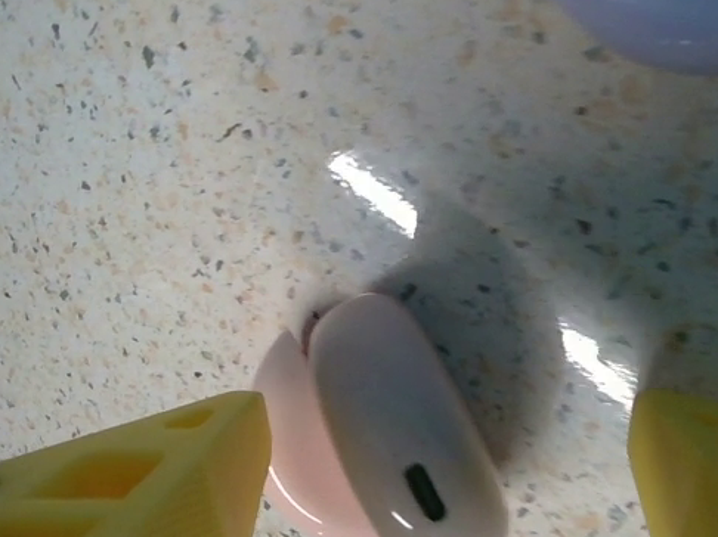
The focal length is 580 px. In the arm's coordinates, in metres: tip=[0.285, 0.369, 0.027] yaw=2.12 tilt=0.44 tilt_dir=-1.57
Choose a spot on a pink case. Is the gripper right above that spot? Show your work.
Pink case: at (378, 435)
Where the gripper would land: (448, 419)
Gap right in the image ≈ -0.006 m
Gap up in the image ≈ 0.004 m
Image right, in the arm's axes = (cos(yaw), sin(yaw)) = (cos(2.12), sin(2.12)) = (-0.522, 0.853)
Image up, in the arm's axes = (-sin(yaw), cos(yaw)) = (-0.853, -0.522)
Move = gap right × image right + gap up × image up = -0.006 × (-0.522, 0.853) + 0.004 × (-0.853, -0.522) = (0.000, -0.007) m
Goal = tip + move = (0.285, 0.369) + (0.000, -0.007) = (0.285, 0.362) m
Distance to move = √(0.000² + (-0.007)²) = 0.007 m
Lined up (within 0.02 m)? 0.007 < 0.02, so yes
